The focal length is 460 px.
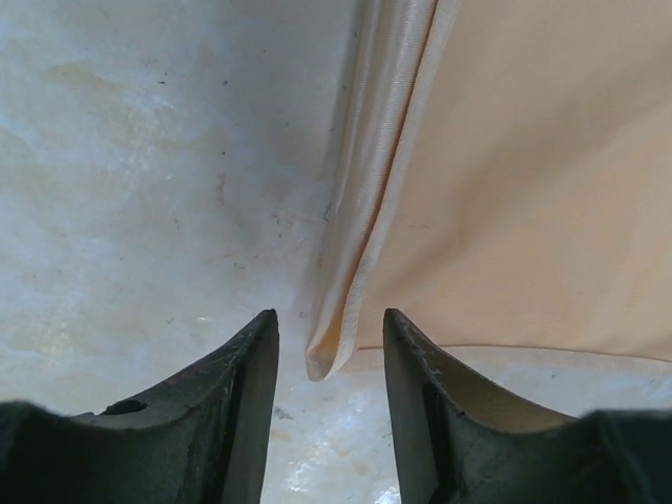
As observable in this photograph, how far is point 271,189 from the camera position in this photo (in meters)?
0.159

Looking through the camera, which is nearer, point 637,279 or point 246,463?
point 246,463

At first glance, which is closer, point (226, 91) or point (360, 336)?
point (226, 91)

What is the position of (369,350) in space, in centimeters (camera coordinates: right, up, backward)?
(1.5, -4.4, -20.4)

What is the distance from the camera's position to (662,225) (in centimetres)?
19.7

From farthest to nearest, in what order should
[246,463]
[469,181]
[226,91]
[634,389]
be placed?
[634,389], [469,181], [226,91], [246,463]

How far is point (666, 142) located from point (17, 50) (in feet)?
0.738

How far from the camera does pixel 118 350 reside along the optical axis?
182 mm

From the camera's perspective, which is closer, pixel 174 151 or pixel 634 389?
pixel 174 151

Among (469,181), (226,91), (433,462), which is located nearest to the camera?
(433,462)

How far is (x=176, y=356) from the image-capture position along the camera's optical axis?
18.9cm

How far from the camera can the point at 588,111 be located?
164 millimetres

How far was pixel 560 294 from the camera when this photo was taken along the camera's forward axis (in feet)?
0.681

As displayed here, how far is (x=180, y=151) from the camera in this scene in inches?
5.80

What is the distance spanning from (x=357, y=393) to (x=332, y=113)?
0.435 feet

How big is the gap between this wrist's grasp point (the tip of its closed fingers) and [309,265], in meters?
0.034

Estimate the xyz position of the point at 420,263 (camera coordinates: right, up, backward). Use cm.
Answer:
(3.4, -0.5, -18.5)

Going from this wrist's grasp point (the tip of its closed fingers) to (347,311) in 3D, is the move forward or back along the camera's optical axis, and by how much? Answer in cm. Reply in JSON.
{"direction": "forward", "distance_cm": 3.4}

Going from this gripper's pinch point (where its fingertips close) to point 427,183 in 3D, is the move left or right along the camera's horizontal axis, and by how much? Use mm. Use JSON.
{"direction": "right", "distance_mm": 36}

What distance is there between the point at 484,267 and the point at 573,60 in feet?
0.275

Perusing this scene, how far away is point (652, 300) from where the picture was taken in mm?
221

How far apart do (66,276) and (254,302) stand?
0.068 m

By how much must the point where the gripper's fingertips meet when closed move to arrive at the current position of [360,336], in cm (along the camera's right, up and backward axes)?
(1.3, -1.5, -5.0)

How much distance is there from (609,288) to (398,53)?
0.151 meters

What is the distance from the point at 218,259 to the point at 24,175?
0.218 ft

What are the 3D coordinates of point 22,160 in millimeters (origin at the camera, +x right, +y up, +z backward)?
(-97, 28, -140)

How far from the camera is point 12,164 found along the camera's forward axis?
5.53 inches
